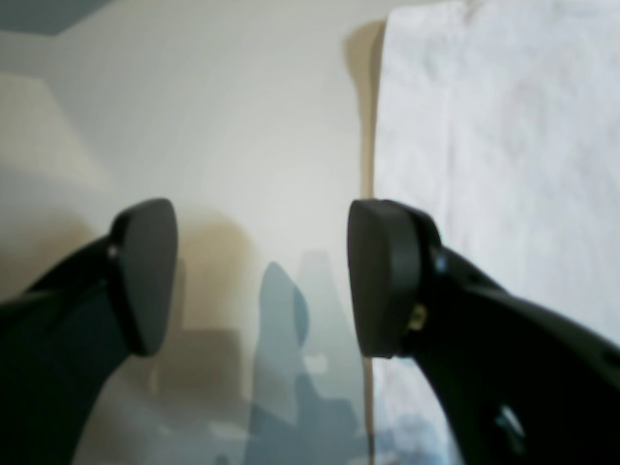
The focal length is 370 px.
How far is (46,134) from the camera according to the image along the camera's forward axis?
0.22 m

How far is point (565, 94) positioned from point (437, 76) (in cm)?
5.0

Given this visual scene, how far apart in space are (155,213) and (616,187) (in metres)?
0.17

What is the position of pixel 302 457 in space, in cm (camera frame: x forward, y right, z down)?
(16.4, -0.4, 10.1)

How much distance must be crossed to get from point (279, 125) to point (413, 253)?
131mm

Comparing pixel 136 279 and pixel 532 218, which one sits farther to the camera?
pixel 532 218

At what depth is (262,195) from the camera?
187 millimetres

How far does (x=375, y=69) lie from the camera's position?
0.18m

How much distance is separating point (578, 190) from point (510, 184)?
0.02m

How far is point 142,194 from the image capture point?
200 mm

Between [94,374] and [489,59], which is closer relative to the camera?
[94,374]

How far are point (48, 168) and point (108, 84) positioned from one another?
0.211 ft

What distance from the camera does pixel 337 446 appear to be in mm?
161

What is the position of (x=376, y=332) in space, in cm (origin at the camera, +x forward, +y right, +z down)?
(8.8, 1.5, 2.3)

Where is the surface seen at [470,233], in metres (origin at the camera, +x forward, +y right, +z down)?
(0.163, 0.066, 0.001)

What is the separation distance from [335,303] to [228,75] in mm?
135

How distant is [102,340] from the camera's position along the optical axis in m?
0.08

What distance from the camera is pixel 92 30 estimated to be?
230 mm

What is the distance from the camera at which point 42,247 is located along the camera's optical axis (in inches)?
8.21

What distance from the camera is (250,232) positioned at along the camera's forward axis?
185 mm
